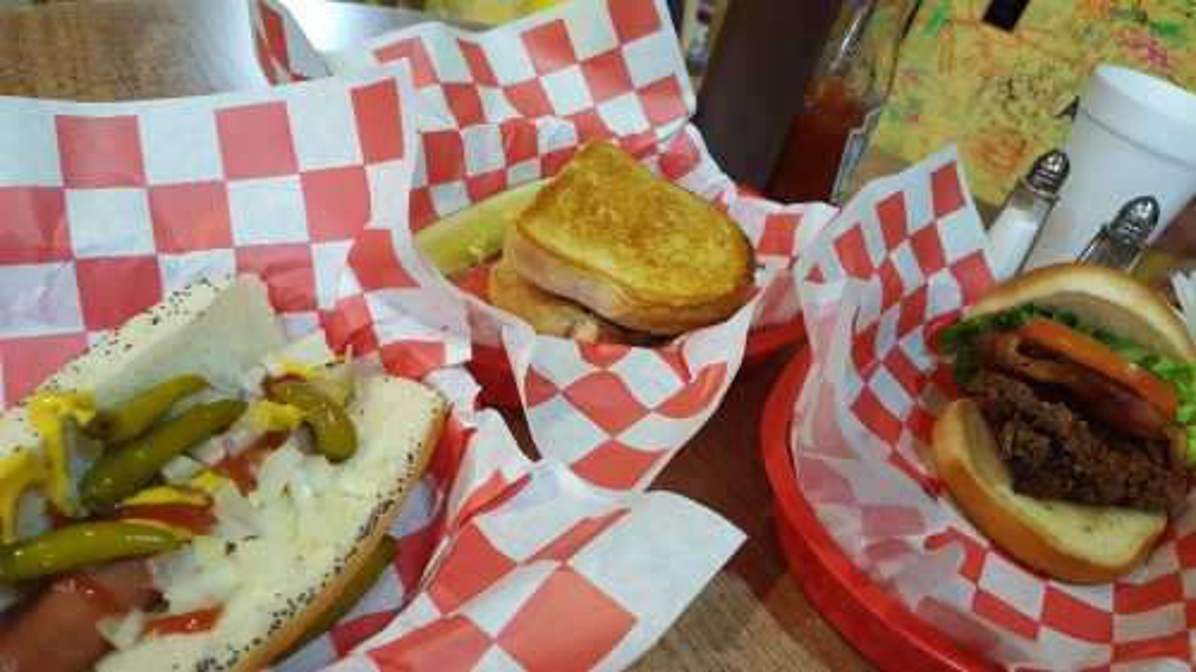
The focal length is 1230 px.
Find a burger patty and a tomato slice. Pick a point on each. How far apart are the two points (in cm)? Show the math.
Burger patty: at (1075, 450), depth ≈ 56.5 cm
Tomato slice: at (1101, 362), depth ≈ 57.4 cm
Gap across the image ≈ 4.4 cm
Depth gap = 57.4 − 56.5 = 0.9 cm
Straight-line distance = √(gap across the image² + depth gap²) = √(4.4² + 0.9²) = 4.5 cm
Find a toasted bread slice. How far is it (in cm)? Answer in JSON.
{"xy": [632, 247], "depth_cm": 61.7}
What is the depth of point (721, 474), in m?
0.576
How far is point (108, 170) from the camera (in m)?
0.534
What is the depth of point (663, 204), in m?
0.656
